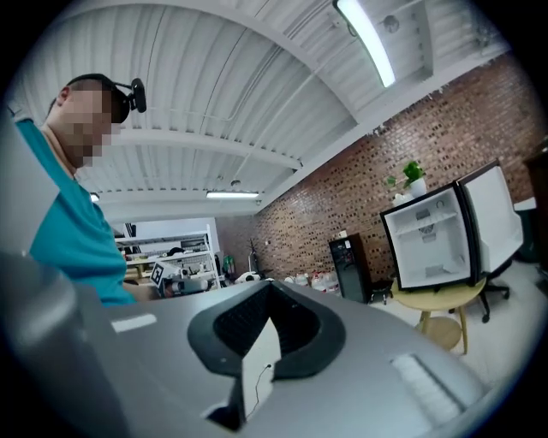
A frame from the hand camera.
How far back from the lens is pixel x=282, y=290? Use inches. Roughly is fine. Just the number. 3
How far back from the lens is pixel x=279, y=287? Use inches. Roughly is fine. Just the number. 3
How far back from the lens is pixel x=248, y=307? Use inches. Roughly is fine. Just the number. 3
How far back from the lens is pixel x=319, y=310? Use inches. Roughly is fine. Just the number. 2
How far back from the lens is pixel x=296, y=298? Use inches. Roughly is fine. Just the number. 3
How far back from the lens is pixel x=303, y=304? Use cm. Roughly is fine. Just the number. 6
